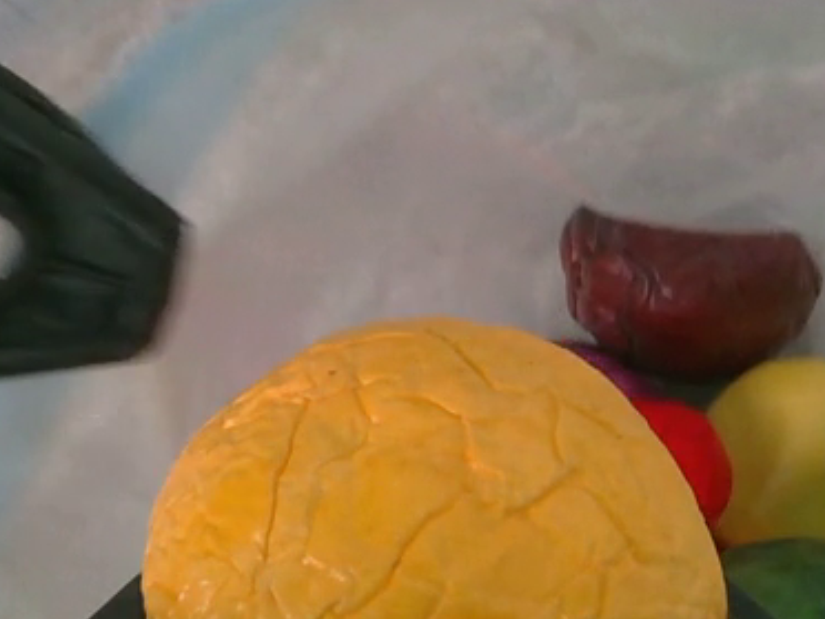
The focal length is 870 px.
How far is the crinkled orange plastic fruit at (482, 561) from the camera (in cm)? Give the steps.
Real span ≈ 4.9 cm
Edges: (145, 561), (719, 561)
Span in the image = 719 - 145 = 574 px
Distance = focal length * real span / span in the image = 870 * 4.9 / 574 = 7.4 cm
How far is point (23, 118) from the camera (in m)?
0.077
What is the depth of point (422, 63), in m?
0.423
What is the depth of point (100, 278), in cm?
8.1
